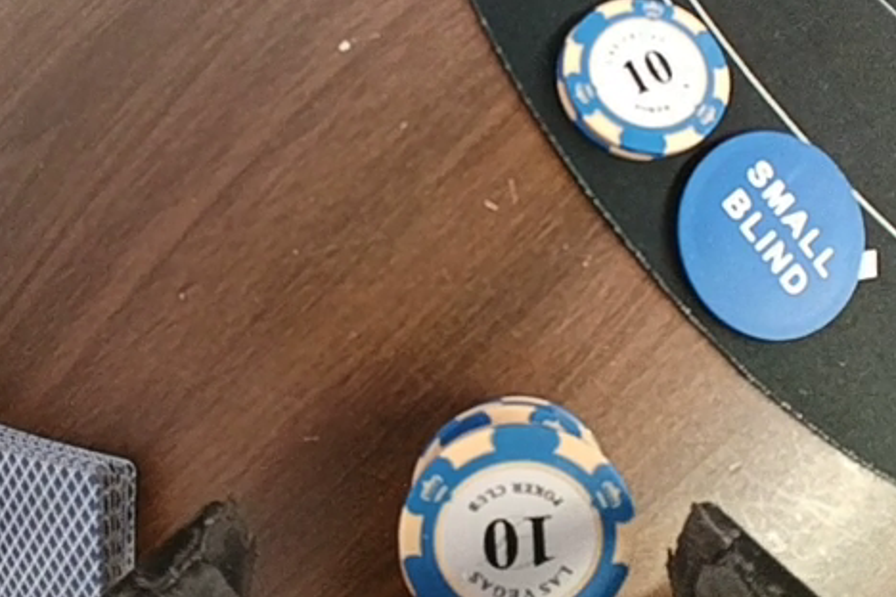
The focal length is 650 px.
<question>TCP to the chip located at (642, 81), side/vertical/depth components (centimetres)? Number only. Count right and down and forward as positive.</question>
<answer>+4, -6, +8</answer>
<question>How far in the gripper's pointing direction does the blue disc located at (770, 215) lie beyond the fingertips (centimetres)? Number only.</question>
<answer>6</answer>
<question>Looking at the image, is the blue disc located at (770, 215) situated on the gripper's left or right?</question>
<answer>right</answer>
